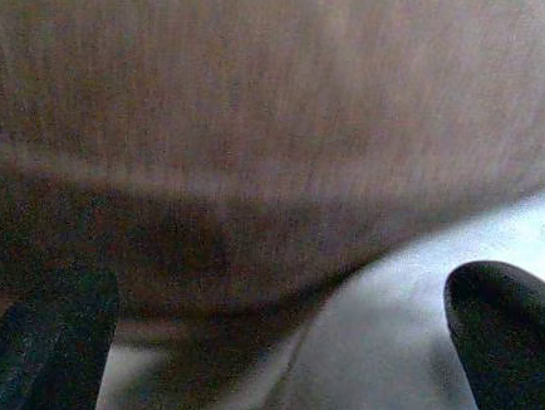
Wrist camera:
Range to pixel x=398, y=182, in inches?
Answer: 6.2 in.
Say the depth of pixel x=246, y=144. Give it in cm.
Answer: 14.2 cm.
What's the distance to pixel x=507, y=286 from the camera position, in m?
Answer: 0.087 m.
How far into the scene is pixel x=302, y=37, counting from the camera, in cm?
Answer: 14.3 cm.
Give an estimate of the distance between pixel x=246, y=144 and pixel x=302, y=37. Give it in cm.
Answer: 3.2 cm.
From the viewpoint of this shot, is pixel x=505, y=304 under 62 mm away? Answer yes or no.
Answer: No.
